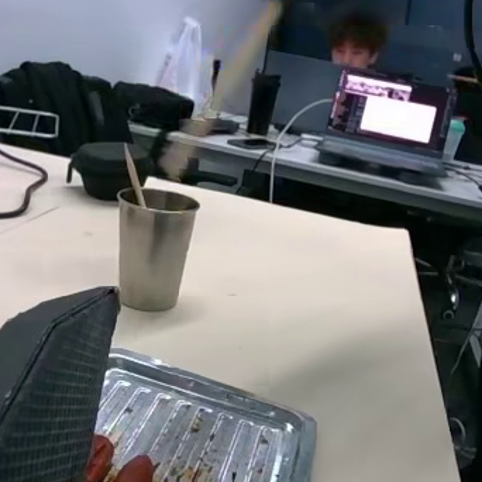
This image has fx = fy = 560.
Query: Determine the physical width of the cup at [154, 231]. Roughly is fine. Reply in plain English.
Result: The cup at [154, 231] is approximately 50 mm in width.
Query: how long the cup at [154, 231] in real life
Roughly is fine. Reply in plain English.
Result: The physical length of the cup at [154, 231] comes to roughly 99 mm.
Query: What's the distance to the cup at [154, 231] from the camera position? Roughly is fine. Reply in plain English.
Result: In camera coordinates, the cup at [154, 231] has a depth of 406 mm.
